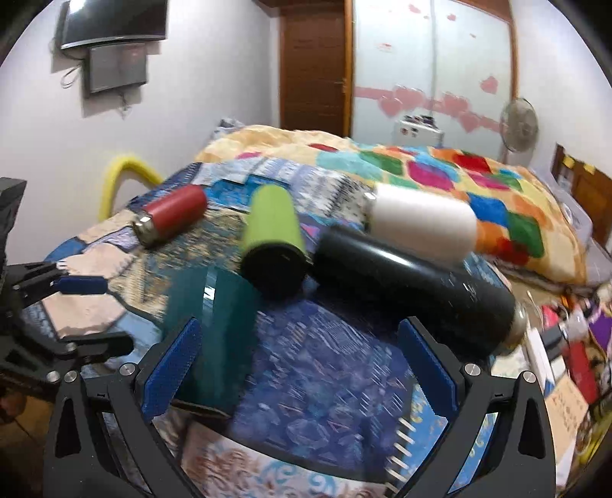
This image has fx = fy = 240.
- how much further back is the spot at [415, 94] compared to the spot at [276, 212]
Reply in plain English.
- The distance from the camera to the spot at [415, 94] exceeds that to the spot at [276, 212] by 121.2 cm.
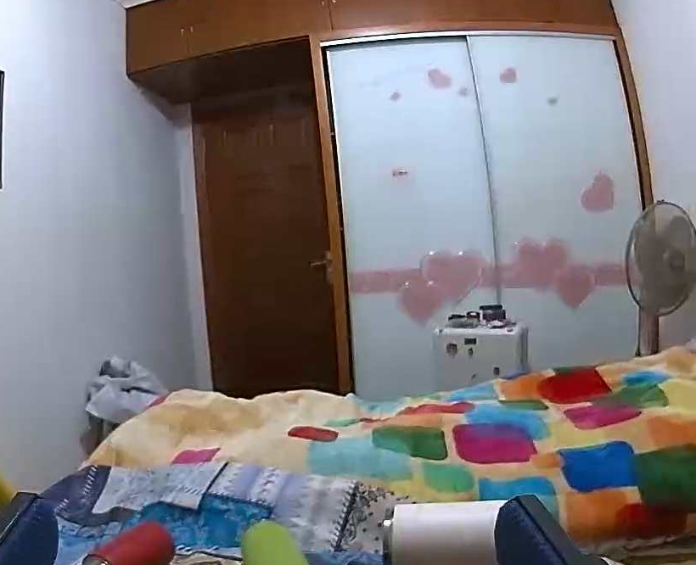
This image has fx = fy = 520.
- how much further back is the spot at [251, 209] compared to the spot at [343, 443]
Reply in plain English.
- The distance from the camera to the spot at [251, 209] exceeds that to the spot at [343, 443] by 217.7 cm.
